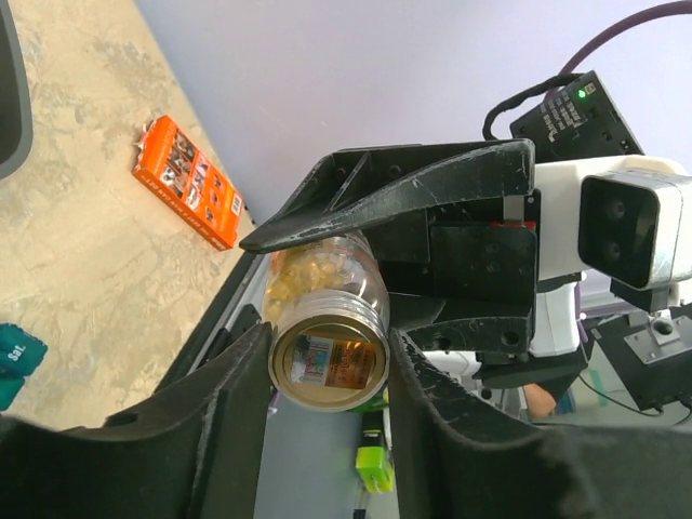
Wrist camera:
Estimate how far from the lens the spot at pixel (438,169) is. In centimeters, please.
17.4
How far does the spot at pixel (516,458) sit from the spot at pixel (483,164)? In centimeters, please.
15.3
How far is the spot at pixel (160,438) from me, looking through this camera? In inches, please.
2.0
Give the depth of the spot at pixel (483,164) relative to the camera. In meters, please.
0.172
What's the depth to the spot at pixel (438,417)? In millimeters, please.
69
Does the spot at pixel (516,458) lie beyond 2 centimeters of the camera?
Yep
